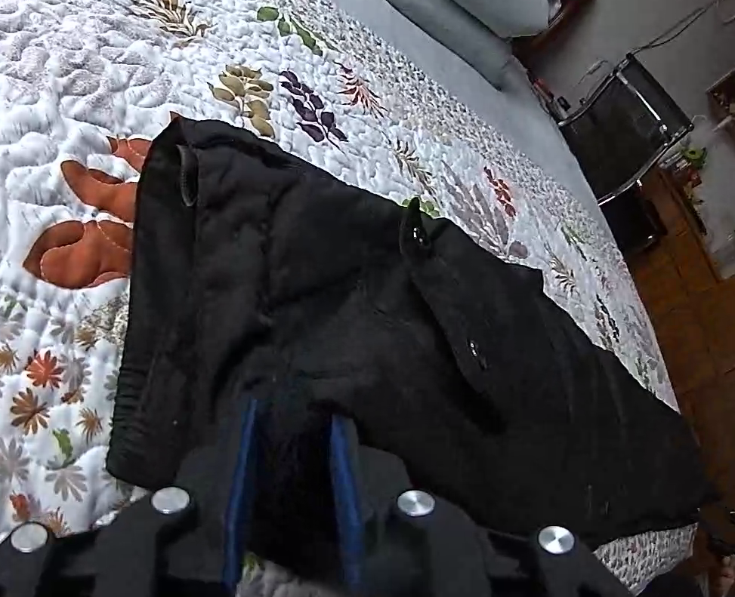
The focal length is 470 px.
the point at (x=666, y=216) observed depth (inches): 76.8
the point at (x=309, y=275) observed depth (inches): 7.0
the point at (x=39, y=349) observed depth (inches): 4.9
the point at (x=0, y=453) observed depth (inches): 4.0
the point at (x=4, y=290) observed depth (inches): 4.8
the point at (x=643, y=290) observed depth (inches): 76.8
